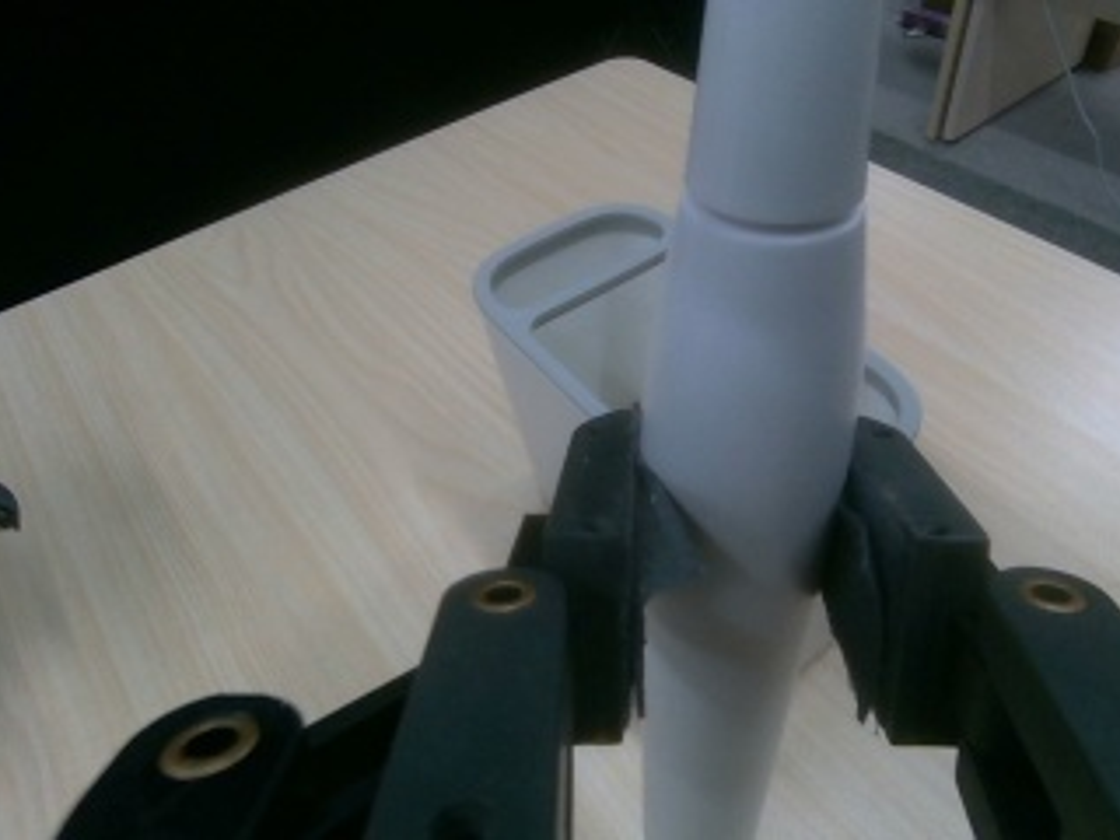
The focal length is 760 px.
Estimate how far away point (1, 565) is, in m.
0.328
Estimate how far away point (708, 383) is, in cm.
8.0
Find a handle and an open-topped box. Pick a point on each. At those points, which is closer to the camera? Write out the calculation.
Handle: pixel (761, 351), depth ≈ 7.7 cm
Open-topped box: pixel (565, 288), depth ≈ 25.2 cm
Depths: 7.7 < 25.2
Answer: handle
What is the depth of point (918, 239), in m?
0.447
